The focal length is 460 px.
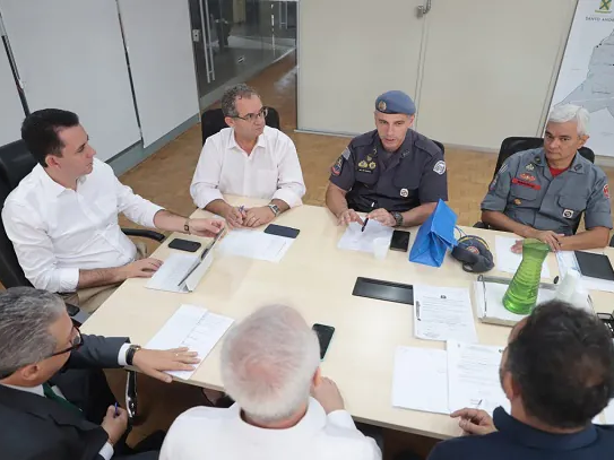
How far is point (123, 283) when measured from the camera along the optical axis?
1795 millimetres

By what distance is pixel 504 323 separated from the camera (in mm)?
1546

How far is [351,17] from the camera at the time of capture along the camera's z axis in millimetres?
4686

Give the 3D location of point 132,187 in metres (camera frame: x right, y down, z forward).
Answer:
(-1.59, -0.39, 4.26)

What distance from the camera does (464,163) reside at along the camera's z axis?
4.69 metres

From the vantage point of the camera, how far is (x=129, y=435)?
6.79 feet

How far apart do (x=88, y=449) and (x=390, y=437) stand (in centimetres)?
123

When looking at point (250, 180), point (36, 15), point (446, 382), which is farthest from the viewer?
point (36, 15)

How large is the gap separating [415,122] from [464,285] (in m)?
3.56

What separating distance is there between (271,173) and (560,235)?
1.46 metres

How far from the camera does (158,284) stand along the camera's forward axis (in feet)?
5.83

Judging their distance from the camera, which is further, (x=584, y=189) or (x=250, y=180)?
(x=250, y=180)

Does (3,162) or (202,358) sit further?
(3,162)

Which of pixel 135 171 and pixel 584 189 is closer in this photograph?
pixel 584 189

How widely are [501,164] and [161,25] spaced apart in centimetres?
378

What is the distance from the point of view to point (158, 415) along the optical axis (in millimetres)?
2153

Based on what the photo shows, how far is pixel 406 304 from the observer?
166 centimetres

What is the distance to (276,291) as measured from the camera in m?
1.73

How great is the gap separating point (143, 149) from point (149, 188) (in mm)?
710

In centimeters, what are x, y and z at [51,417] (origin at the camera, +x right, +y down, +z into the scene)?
(-67, 50, 124)

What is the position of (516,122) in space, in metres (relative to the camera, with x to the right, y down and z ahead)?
(2.18, -1.12, 4.71)

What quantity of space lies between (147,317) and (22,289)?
45cm

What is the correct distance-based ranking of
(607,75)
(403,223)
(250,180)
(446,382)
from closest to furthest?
(446,382) → (403,223) → (250,180) → (607,75)
